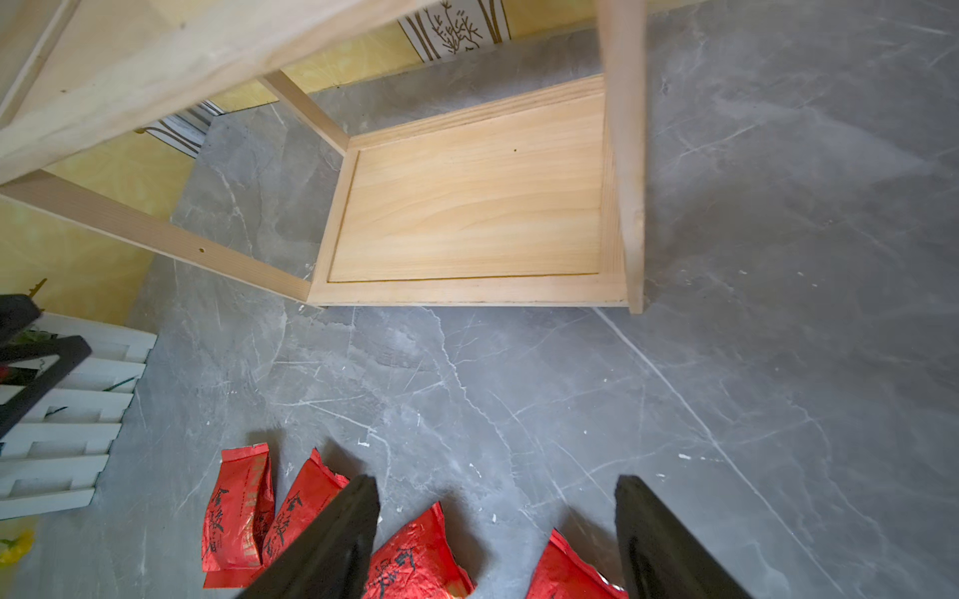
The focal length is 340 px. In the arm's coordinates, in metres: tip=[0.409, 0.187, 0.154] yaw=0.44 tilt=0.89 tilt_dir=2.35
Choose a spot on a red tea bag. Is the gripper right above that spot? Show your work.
Red tea bag: at (238, 518)
Where the gripper would land: (576, 462)
Gap right in the picture ≈ -0.291 m
Gap up in the picture ≈ -0.051 m
Picture right, in the arm's axes = (cos(yaw), sin(yaw)) = (cos(0.44), sin(0.44)) = (0.905, 0.426)
Picture up, in the arm's axes = (-sin(yaw), cos(yaw)) = (-0.426, 0.905)
Move = gap right × picture right + gap up × picture up = -0.291 × (0.905, 0.426) + (-0.051) × (-0.426, 0.905) = (-0.242, -0.170) m
Goal = tip + move = (0.409, 0.187) + (-0.242, -0.170) = (0.167, 0.017) m
Distance to move = √((-0.242)² + (-0.170)²) = 0.296 m
Lined up (within 0.02 m)? 0.296 ≥ 0.02, so no
